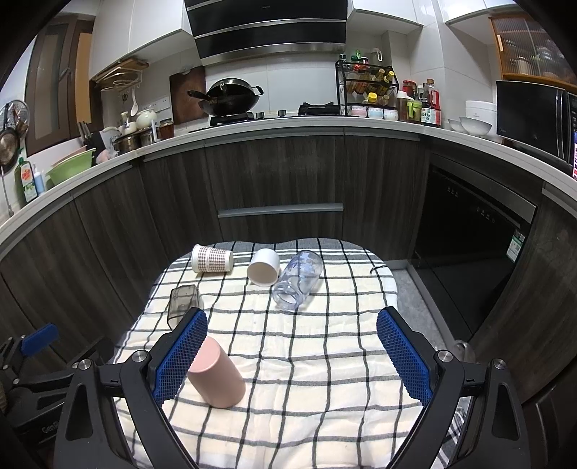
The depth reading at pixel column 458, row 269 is 67.6 centimeters.
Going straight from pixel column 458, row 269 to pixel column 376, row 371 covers 64.3 centimeters.
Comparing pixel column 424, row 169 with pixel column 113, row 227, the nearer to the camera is pixel column 113, row 227.
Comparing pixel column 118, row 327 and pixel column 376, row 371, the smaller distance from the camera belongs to pixel column 376, row 371.
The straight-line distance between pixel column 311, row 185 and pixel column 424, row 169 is 54.4 centimeters.
